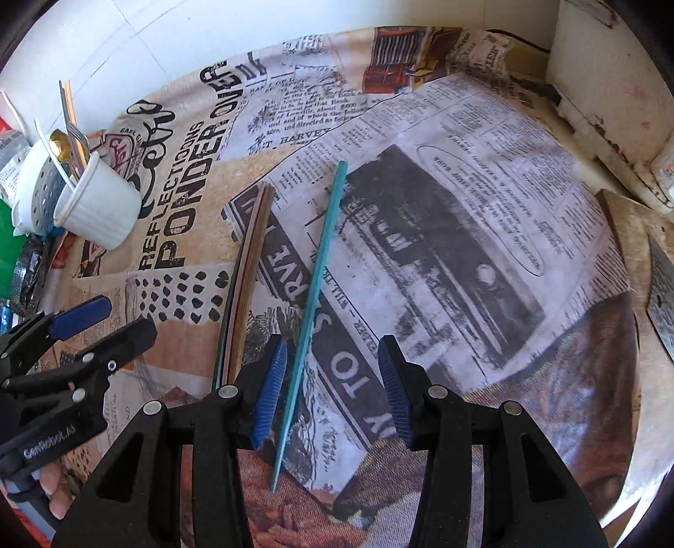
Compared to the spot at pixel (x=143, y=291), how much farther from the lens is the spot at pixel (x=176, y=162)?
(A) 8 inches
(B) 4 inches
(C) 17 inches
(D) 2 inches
(D) 2 inches
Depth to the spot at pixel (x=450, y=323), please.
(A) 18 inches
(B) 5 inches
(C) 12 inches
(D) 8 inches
(B) 5 inches
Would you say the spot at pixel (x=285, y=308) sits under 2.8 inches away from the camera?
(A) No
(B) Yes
(A) No
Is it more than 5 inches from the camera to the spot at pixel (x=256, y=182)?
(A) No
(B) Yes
(B) Yes
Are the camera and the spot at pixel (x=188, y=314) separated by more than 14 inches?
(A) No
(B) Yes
(A) No
